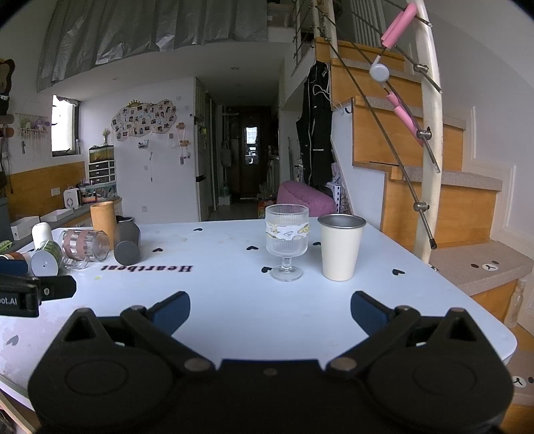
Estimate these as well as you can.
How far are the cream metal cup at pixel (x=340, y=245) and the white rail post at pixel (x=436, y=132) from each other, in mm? roughly 348 millimetres
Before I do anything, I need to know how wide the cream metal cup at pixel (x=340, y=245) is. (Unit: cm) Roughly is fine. Somewhere near 6 centimetres.
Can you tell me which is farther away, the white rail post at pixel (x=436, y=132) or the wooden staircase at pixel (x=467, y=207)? The more distant is the wooden staircase.
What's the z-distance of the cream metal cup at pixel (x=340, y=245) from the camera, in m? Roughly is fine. 0.38 metres, roughly.
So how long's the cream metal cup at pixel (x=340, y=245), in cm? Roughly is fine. About 12 centimetres.
